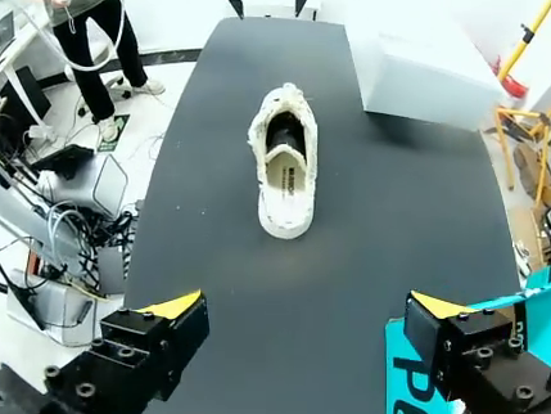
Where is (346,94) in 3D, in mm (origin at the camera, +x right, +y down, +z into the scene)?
(143, -235, 517)

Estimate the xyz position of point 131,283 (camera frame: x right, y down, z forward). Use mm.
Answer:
(-215, 111, 349)

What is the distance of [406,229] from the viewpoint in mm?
391

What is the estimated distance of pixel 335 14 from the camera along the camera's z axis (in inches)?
51.70

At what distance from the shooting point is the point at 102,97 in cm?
124.1

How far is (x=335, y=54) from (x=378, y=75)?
22.0 centimetres

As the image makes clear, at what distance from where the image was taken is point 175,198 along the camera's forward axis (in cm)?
40.8

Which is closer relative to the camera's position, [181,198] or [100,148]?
[181,198]

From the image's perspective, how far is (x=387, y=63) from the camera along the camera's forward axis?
0.384 meters

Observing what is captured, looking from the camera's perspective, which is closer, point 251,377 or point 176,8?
point 251,377

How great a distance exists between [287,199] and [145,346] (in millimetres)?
313

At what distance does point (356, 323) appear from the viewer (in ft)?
1.087

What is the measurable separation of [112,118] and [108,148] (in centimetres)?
19.1

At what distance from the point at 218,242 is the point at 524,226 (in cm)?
177.7

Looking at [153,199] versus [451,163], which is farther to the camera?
[451,163]

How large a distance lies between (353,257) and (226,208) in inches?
7.84

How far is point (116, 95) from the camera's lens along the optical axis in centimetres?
154.6

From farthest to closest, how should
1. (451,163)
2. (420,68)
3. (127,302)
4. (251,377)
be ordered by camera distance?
1. (451,163)
2. (420,68)
3. (127,302)
4. (251,377)

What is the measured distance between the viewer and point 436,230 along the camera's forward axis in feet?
1.278

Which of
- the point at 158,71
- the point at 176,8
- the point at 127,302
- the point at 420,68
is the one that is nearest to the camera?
the point at 127,302

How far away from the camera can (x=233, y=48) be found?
23.03 inches

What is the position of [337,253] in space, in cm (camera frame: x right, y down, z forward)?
(8.7, 6.7, 37.5)

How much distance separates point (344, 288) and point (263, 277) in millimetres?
112
